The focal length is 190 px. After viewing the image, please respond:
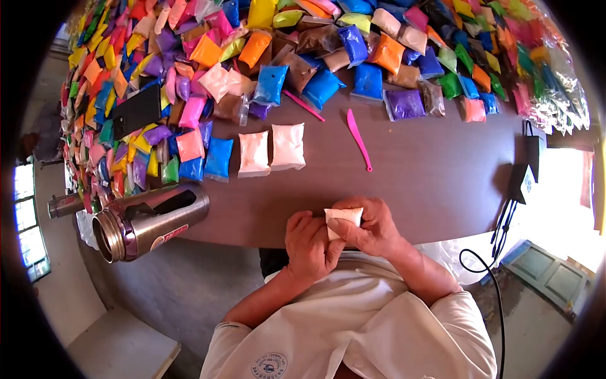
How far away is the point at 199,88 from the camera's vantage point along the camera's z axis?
0.268 m

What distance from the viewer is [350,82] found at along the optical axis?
28.7 cm

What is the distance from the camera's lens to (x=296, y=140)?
28.9cm

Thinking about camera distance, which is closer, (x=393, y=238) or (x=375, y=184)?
(x=393, y=238)

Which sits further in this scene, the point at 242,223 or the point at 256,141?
the point at 242,223

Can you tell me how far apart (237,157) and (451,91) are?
406mm

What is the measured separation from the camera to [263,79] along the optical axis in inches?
9.98

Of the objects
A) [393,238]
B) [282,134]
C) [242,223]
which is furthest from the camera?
[242,223]

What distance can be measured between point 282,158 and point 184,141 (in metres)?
0.180

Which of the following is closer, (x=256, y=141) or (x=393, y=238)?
(x=393, y=238)

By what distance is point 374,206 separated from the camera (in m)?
0.242

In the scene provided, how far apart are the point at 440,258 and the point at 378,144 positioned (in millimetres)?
423

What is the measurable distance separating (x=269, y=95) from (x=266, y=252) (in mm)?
326

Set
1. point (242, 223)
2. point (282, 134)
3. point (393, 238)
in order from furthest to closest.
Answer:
point (242, 223) → point (282, 134) → point (393, 238)

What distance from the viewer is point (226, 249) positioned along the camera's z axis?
0.932 meters

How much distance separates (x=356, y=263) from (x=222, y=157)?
1.036 ft

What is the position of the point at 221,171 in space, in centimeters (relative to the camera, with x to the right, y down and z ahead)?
(-15.4, -2.6, 30.2)

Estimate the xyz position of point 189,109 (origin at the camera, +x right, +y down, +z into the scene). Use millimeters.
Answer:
(-216, -136, 272)

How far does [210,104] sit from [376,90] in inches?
11.22

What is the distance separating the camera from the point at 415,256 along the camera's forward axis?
0.264 metres

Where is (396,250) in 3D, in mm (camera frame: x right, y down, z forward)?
(125, 94, 258)

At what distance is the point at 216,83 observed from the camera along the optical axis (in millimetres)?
255

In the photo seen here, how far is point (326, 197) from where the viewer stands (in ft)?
1.019
